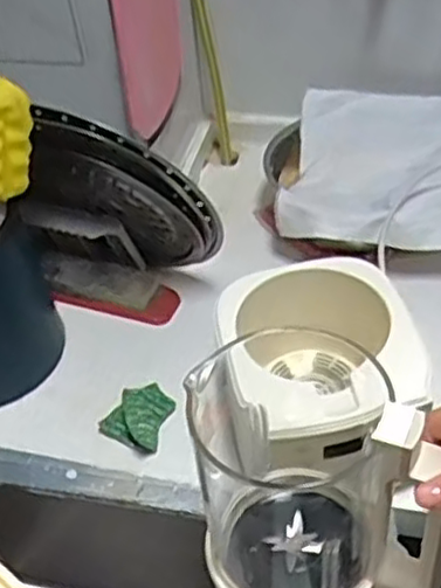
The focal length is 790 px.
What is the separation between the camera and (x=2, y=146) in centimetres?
71.8

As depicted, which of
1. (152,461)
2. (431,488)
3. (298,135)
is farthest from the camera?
(298,135)

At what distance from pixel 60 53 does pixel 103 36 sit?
6.3 centimetres

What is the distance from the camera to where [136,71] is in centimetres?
88.8

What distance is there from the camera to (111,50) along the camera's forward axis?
0.858 metres

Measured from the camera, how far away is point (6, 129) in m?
0.711

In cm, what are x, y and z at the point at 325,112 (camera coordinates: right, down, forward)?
(13.3, -22.7, 103.6)

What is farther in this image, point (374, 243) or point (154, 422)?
point (374, 243)

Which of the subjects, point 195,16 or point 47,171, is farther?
point 195,16

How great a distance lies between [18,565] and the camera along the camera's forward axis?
3.002 feet

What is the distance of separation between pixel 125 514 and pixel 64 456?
9.1 cm

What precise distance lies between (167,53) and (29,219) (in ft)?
0.852

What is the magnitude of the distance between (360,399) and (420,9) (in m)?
0.570

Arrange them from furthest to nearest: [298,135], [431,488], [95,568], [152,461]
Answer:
[298,135], [95,568], [152,461], [431,488]

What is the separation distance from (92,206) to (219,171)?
27.6 centimetres

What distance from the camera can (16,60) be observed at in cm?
90.4

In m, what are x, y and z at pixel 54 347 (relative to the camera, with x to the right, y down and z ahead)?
(-0.188, 0.062, 0.902)

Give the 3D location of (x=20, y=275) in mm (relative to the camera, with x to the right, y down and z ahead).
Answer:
(-212, -18, 856)

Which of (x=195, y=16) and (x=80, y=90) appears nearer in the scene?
(x=80, y=90)

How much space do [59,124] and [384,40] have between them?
1.639 feet

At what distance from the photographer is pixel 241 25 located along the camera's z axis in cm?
117.5

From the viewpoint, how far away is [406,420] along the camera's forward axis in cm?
46.2

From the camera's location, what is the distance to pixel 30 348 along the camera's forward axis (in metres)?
0.877
